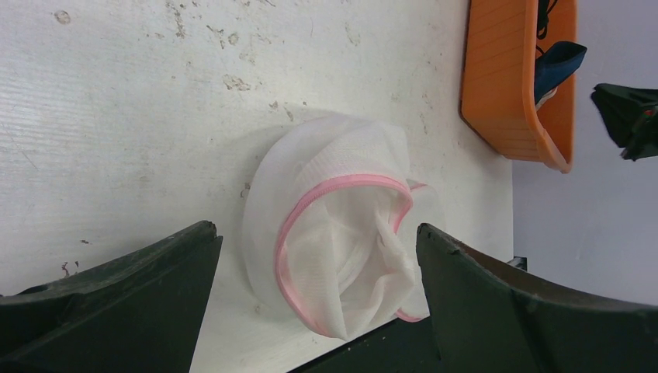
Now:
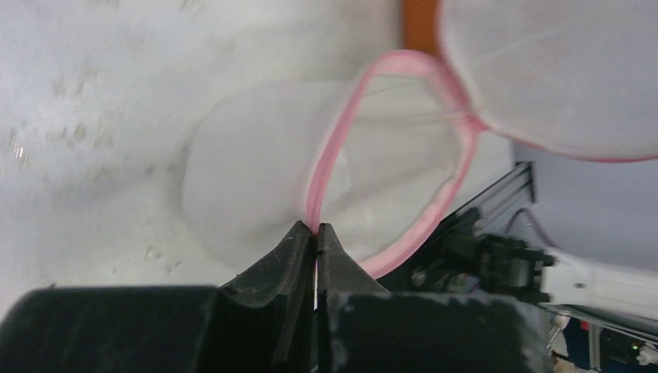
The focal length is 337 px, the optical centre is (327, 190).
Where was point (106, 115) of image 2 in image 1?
[258, 37]
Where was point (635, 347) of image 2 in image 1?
out of view
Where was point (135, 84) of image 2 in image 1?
[287, 26]
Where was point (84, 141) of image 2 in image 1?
[233, 48]
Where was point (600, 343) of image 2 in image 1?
out of view
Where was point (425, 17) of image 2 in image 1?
[491, 86]
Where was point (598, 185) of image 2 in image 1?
[591, 286]
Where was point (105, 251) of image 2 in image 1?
[208, 167]
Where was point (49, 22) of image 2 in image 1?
out of view
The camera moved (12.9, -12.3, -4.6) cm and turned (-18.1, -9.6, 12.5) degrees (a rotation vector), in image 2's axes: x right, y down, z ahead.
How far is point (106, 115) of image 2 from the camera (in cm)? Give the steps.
Same point in image 1: (258, 37)
Lens distortion: small
Without the rotation = (258, 37) rotated by (18.1, 9.6, -12.5) degrees = (257, -92)
Disparity in y = -92 - 115 = -207 px
Pixels from centre = -92 - 190 = -282 px
Depth = (focal length * move down - pixels from centre * move ahead) / disparity = (337 * (-12.3) - (-282) * (-4.6)) / (-207) = (-4145.1 - 1297.2) / (-207) = -5442.3 / (-207) = 26.3 cm
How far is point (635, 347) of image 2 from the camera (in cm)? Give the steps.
Same point in image 1: out of view, so can't triangulate
Depth by eye ~ 112.8 cm
